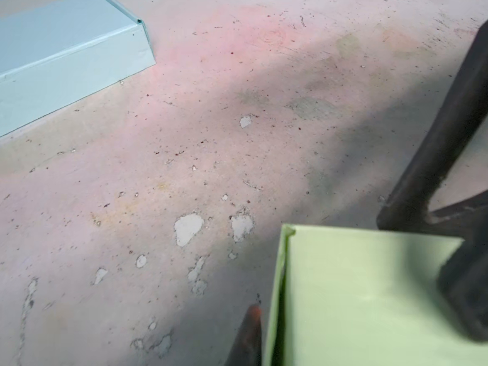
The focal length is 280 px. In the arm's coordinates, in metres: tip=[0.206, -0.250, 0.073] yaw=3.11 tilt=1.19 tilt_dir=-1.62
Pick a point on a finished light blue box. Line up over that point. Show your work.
Finished light blue box: at (38, 54)
Where the gripper would land: (267, 353)
Offset right in the picture ≈ -0.197 m
Offset up in the picture ≈ 0.193 m
Picture right, in the arm's axes = (cos(yaw), sin(yaw)) = (cos(3.11), sin(3.11)) = (-1.000, 0.032)
Picture up, in the arm's axes = (-sin(yaw), cos(yaw)) = (-0.032, -1.000)
Move = offset right × picture right + offset up × picture up = -0.197 × (-1.000, 0.032) + 0.193 × (-0.032, -1.000) = (0.191, -0.199) m
Goal = tip + move = (0.206, -0.250) + (0.191, -0.199) = (0.397, -0.449) m
Length of the move = √(0.191² + (-0.199)²) = 0.276 m
Lined up to begin with (within 0.02 m)? 0.276 ≥ 0.02, so no
